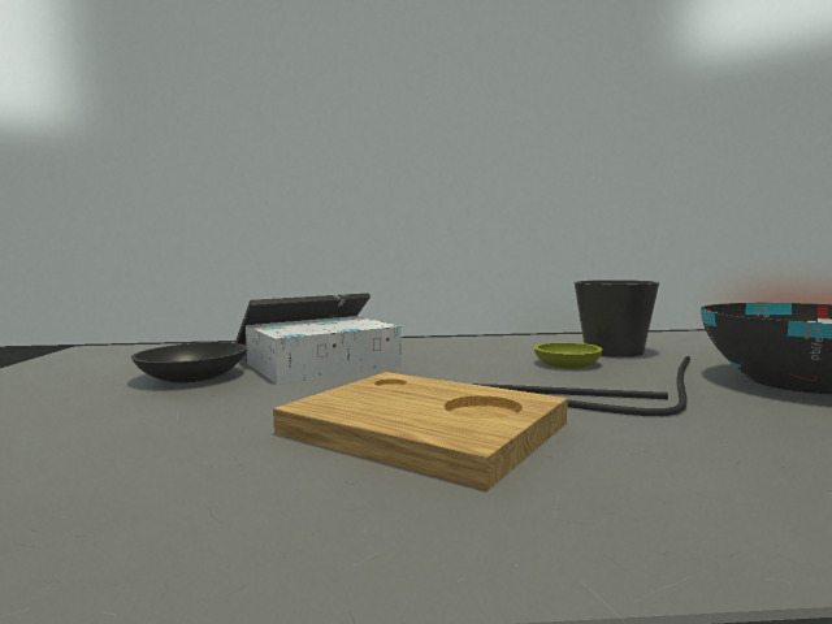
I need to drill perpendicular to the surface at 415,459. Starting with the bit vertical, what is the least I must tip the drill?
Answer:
90 deg
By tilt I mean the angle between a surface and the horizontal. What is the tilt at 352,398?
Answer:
0 deg
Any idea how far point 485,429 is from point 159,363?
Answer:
30.9 cm
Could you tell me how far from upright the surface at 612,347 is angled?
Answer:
10 deg
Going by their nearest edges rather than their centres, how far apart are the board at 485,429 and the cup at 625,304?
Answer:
23.6 cm
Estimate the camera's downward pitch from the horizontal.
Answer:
6 deg
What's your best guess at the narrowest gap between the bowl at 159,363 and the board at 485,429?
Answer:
14.5 cm
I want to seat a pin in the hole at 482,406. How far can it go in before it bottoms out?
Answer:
0.7 cm
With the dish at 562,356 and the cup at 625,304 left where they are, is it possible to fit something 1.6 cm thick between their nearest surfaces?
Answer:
Yes
